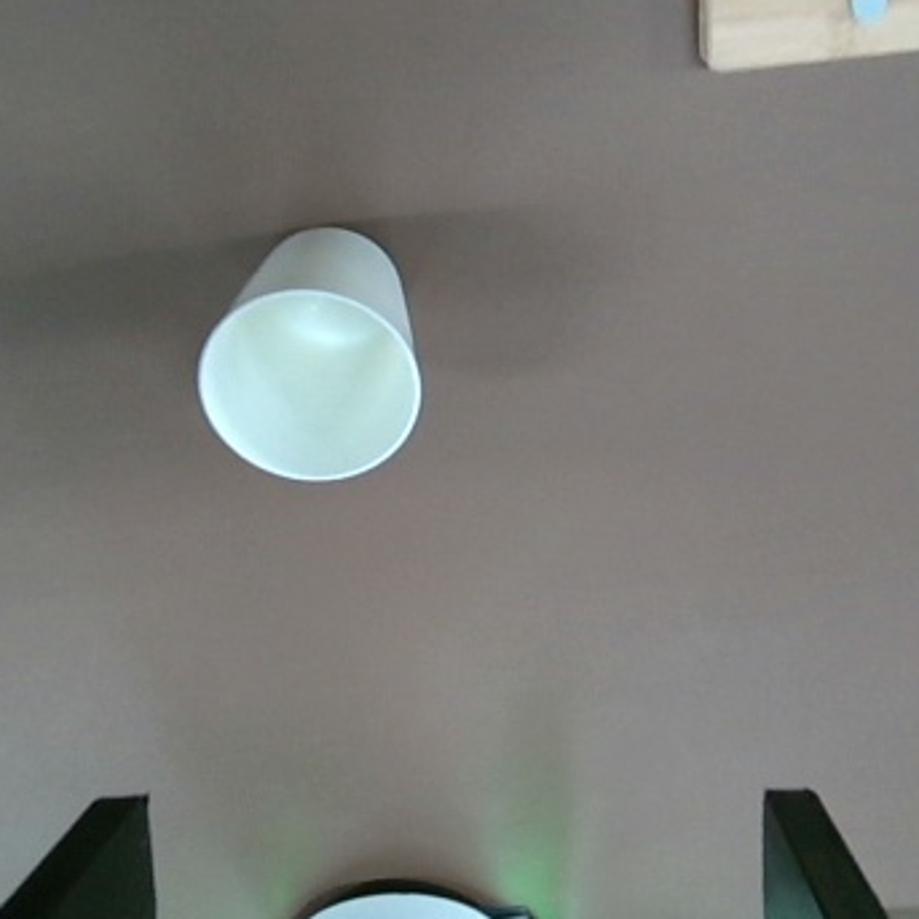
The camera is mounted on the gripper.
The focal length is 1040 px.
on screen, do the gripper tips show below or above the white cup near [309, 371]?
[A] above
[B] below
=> [B]
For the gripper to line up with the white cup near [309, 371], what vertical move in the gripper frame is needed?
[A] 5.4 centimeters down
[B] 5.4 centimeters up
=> [B]
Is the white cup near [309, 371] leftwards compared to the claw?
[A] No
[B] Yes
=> [B]
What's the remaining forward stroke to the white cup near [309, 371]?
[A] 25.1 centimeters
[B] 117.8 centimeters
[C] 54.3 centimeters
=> [A]
